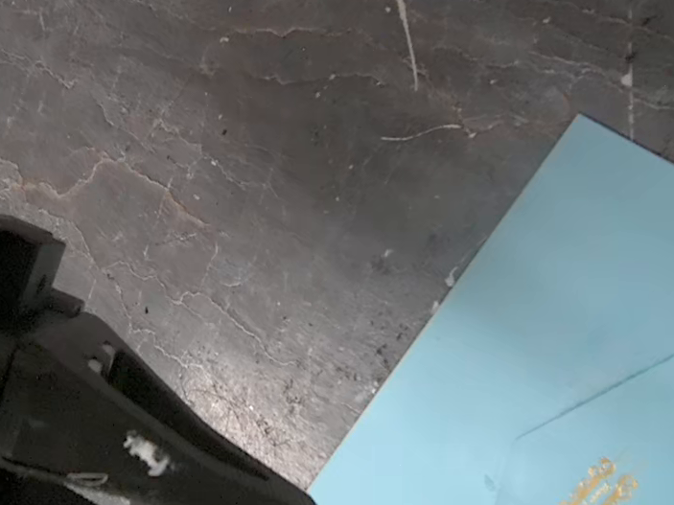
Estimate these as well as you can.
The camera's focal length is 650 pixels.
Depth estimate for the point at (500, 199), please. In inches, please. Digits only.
11.4

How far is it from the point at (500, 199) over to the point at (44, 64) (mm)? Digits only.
268

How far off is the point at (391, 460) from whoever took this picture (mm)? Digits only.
293

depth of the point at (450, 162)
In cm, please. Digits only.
29.7

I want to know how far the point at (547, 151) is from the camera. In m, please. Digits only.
0.287

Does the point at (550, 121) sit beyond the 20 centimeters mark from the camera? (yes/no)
yes

